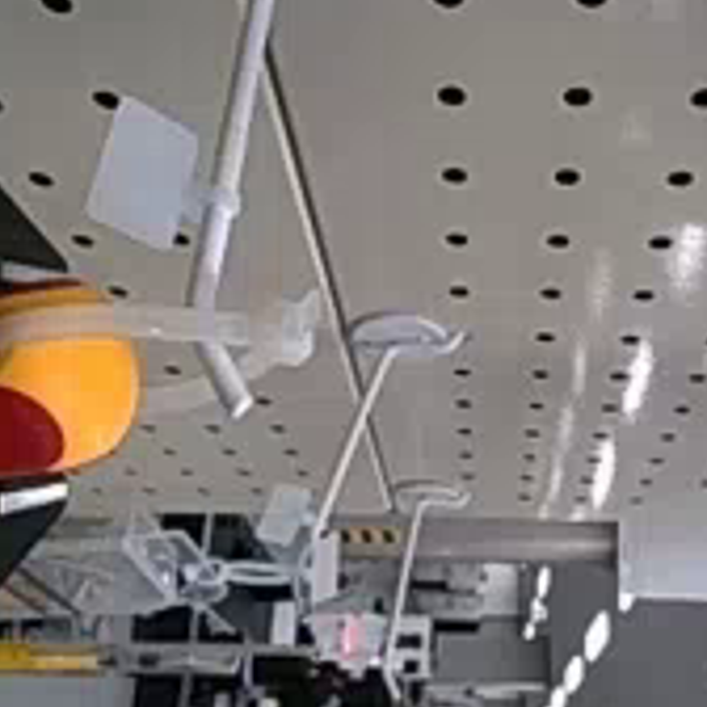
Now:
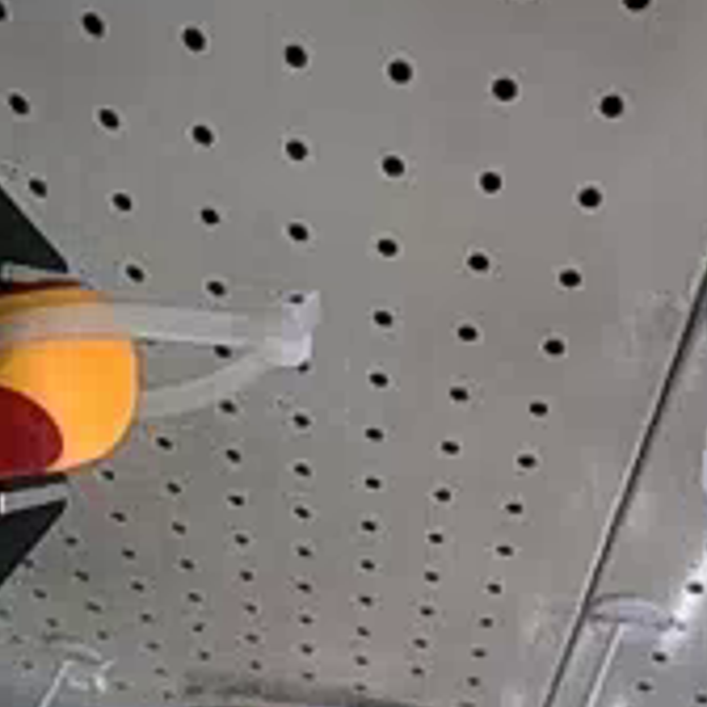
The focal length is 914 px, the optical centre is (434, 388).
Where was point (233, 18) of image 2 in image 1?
out of view
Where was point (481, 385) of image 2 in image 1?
[8, 82]
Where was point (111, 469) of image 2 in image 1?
out of view
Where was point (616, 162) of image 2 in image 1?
out of view
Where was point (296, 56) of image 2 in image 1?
out of view
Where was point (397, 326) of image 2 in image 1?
out of view
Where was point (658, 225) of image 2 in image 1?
out of view
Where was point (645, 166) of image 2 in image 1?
out of view
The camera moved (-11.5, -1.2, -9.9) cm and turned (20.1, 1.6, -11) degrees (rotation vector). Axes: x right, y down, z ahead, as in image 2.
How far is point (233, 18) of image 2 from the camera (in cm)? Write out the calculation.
Same point in image 1: out of view, so can't triangulate
Depth ≈ 24.6 cm
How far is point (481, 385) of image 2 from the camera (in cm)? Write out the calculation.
Same point in image 1: (8, 82)
Lens distortion: small
With the camera's turn undone = (8, 82) rotated by (-20.1, -1.6, 11) degrees = (39, 337)
Disparity in x = 39 − 481 = -442 px
Pixels from centre = 39 − 434 = -395 px
Depth = (focal length × move right − pixels from centre × move ahead) ÷ disparity = (914 × (-11.5) − (-395) × (-9.9)) ÷ (-442) = (-10511 − 3910.5) ÷ (-442) = -14421.5 ÷ (-442) = 32.6 cm
